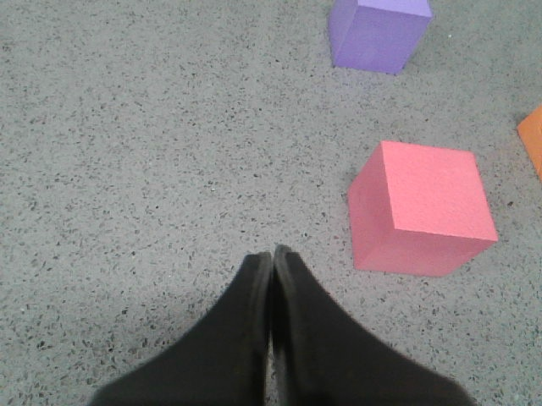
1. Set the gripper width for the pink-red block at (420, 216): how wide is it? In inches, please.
3.3in
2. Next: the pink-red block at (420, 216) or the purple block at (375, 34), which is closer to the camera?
the pink-red block
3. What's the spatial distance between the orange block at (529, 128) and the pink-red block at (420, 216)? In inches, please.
7.7in
